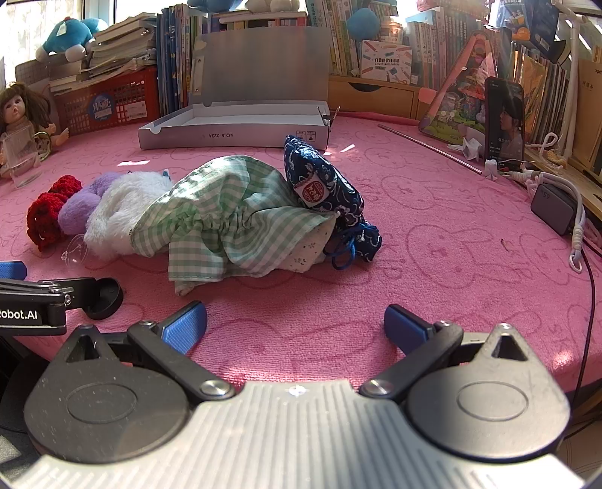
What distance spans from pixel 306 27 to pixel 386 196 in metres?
0.478

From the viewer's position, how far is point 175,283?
6.33 inches

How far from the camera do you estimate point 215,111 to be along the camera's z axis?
0.551 m

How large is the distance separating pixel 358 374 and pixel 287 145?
14.4cm

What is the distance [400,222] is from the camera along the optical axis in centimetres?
23.8

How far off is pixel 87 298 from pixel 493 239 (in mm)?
334

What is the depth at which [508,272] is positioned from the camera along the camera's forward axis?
0.185 meters

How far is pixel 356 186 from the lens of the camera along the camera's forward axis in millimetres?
291

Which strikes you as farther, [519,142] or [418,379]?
[519,142]

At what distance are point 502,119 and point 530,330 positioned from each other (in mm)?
389

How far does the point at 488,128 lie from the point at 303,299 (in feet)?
1.430

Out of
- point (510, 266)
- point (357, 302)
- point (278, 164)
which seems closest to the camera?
point (357, 302)

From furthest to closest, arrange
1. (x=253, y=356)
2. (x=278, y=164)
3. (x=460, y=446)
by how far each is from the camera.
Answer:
(x=278, y=164), (x=253, y=356), (x=460, y=446)

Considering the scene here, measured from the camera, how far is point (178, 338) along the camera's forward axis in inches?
3.99

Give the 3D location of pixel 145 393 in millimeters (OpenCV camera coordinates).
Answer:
(-33, 34, 48)

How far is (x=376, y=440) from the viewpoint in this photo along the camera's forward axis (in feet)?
0.131

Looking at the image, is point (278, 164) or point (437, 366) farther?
point (278, 164)

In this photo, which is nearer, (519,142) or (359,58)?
(519,142)

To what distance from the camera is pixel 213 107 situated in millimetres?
547

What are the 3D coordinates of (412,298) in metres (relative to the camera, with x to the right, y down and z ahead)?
(0.074, 0.039, 0.168)

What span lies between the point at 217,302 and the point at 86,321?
94mm

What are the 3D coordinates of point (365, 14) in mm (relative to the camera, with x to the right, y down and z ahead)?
(151, -503, 465)

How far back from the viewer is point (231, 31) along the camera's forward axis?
50.1cm
